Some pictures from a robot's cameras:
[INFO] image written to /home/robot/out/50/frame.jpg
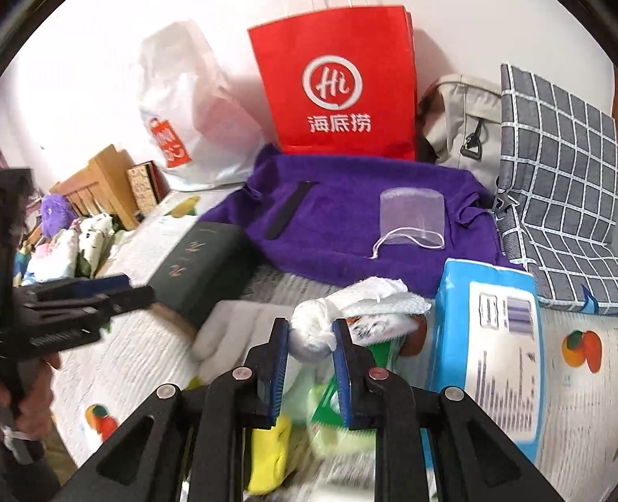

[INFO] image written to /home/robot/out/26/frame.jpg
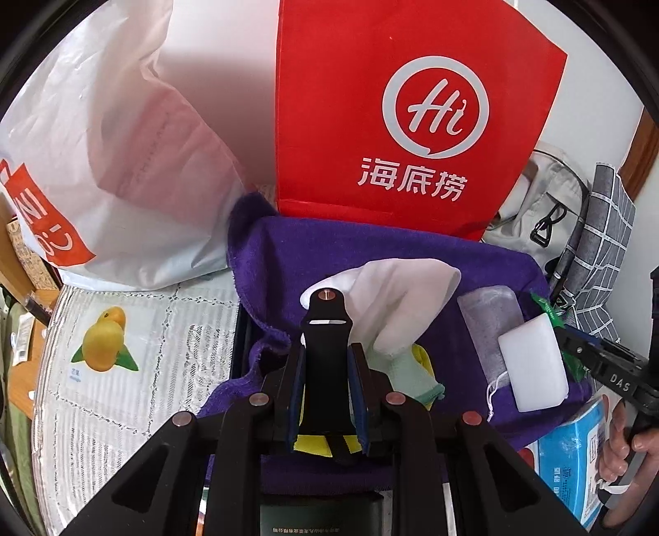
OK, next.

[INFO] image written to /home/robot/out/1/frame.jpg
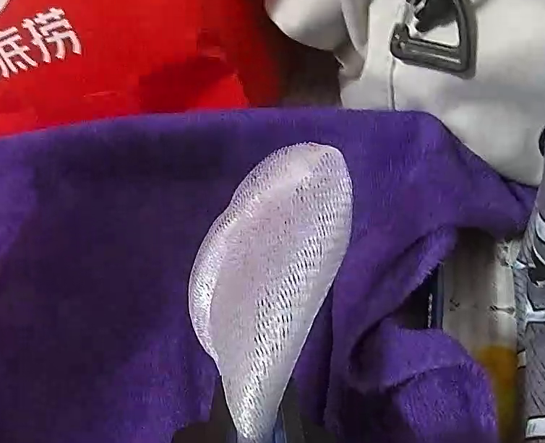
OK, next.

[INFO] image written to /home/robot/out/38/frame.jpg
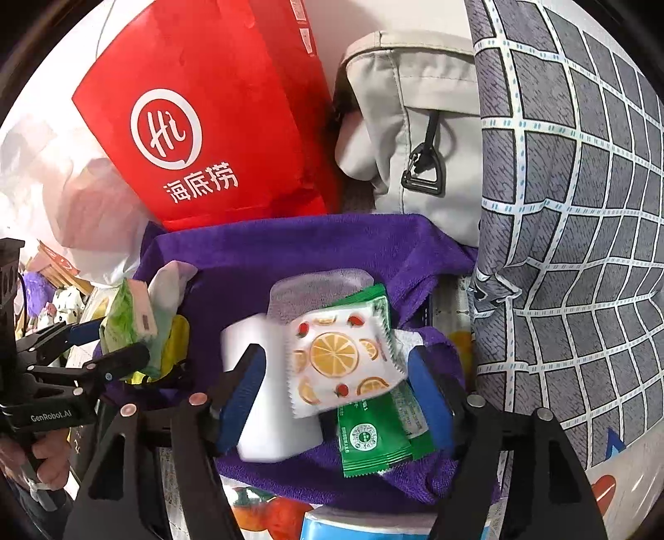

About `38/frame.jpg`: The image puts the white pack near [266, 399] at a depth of 0.113 m.
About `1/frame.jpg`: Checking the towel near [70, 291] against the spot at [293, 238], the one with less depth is the spot at [293, 238].
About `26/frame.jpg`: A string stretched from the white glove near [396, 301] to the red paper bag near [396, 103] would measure 0.132 m.
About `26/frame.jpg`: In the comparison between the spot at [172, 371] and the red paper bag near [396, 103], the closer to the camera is the red paper bag near [396, 103].
